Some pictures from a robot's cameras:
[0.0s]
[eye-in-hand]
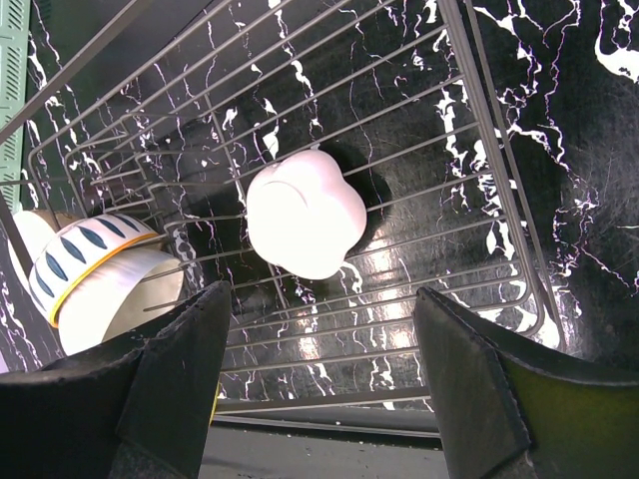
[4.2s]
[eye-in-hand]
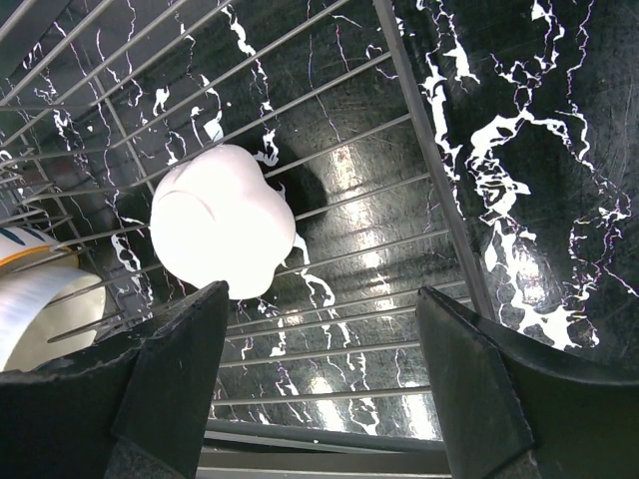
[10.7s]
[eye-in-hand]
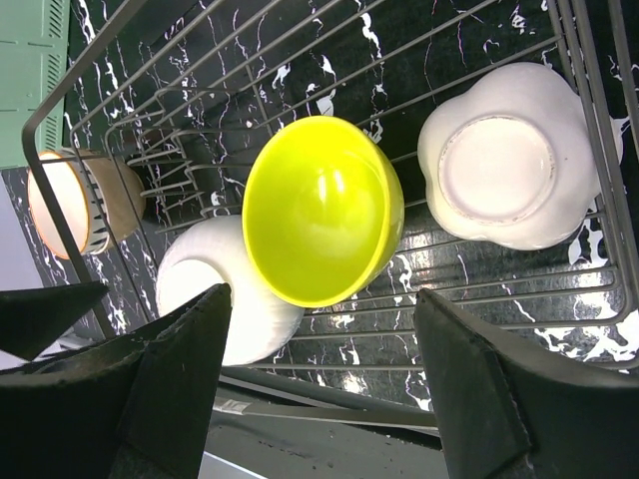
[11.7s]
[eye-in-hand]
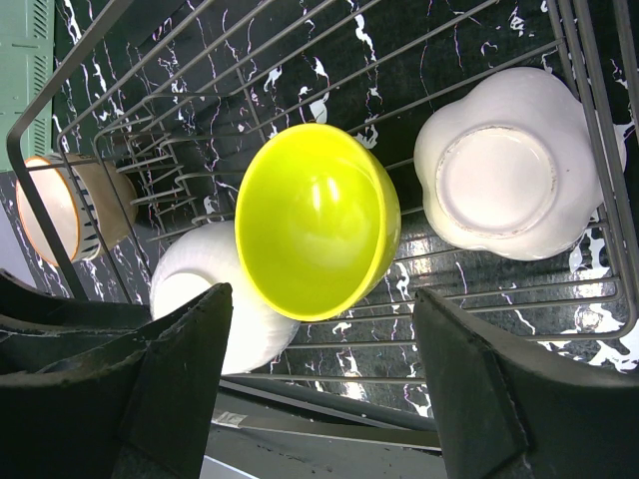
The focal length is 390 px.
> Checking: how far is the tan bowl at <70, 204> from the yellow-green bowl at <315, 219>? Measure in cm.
26.4
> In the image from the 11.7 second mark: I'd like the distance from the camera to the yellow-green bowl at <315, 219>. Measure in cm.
25.9
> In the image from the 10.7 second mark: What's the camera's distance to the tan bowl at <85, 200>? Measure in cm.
37.0
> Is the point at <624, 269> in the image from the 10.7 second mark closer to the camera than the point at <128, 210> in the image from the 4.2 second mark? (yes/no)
yes
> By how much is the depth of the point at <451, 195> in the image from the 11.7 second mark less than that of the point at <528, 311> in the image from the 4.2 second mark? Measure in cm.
3.5
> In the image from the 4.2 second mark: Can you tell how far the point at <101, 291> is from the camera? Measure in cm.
36.1
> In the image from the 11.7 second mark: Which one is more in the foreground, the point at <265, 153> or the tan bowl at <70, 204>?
point at <265, 153>
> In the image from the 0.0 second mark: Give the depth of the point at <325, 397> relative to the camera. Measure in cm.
38.0
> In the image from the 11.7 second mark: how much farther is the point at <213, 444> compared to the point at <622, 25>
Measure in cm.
34.5
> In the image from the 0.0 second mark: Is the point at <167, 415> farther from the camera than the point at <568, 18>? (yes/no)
no
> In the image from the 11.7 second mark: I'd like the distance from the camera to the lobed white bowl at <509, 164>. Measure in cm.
17.1
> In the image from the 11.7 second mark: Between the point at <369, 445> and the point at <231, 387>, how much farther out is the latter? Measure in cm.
10.4
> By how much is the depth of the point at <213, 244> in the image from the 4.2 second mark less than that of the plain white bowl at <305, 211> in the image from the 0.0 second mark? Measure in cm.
5.0
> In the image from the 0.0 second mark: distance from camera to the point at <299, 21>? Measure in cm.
29.4
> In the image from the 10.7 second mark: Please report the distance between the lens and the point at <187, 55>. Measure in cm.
35.1
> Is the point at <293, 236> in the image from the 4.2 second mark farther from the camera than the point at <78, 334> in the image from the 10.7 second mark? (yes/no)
no
